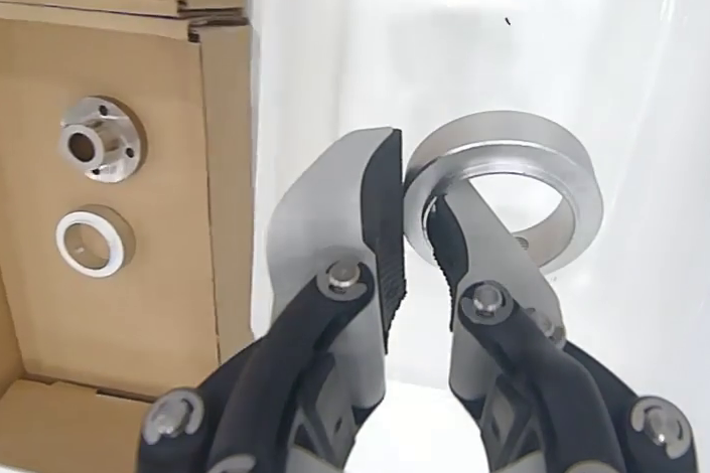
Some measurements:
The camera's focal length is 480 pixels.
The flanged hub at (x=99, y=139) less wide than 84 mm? yes
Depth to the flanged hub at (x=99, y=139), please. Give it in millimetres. It's 285 mm away.
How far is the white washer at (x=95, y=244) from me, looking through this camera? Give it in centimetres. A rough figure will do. Estimated at 34 cm.
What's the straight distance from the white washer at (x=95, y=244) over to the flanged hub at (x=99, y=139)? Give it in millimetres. Estimated: 94 mm.
